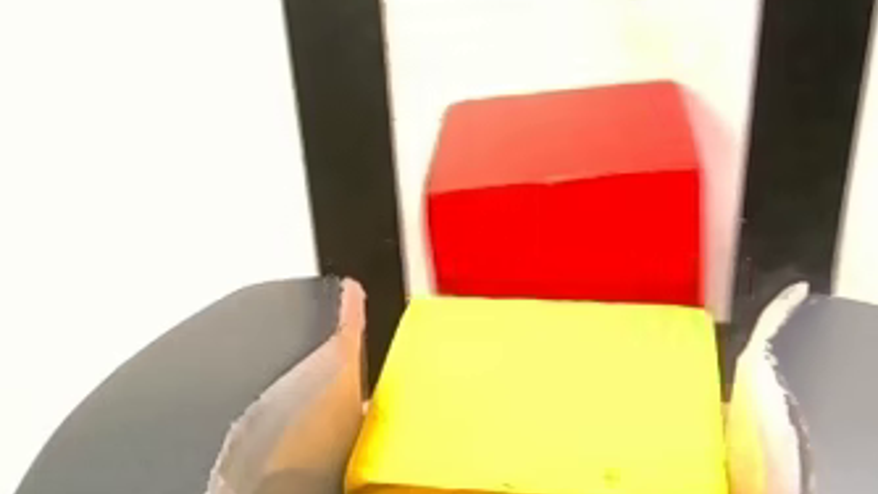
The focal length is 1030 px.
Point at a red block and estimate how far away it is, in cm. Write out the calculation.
Position in the image: (563, 198)
Endpoints: (427, 193), (700, 193)
Span in the image = 700 - 427 = 273 px
Actual span ≈ 3.8 cm
Depth = focal length * actual span / span in the image = 1030 * 3.8 / 273 = 14.3 cm
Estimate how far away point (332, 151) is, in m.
0.191
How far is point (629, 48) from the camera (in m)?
0.172
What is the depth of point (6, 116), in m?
0.198
